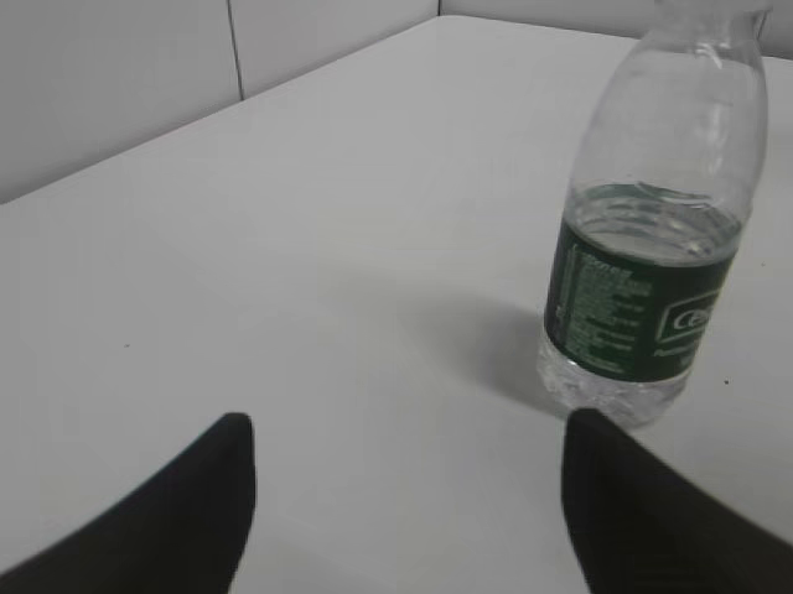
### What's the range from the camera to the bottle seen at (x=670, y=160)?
19.8 cm

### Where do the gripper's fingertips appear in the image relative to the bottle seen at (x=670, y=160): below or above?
below

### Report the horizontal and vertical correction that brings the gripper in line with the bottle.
8.5 cm right, 4.0 cm up

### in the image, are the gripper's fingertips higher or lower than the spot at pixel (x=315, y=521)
higher

